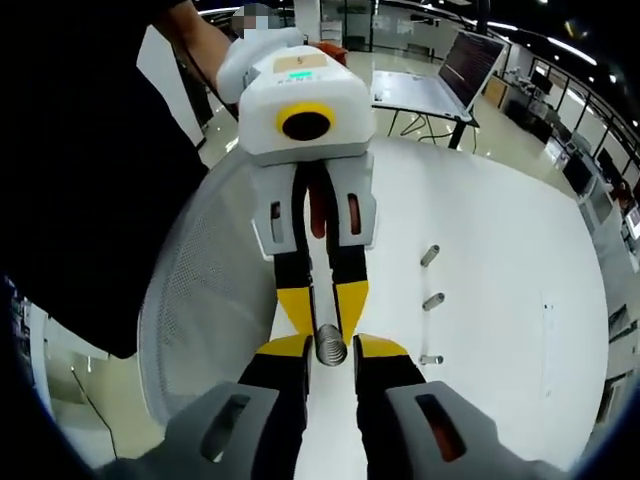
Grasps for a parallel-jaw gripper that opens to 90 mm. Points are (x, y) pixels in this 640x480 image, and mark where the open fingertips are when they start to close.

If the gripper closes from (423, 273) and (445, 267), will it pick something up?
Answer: No

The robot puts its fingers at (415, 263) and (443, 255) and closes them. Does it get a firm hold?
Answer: Yes

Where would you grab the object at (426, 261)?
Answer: [[420, 250], [436, 264]]

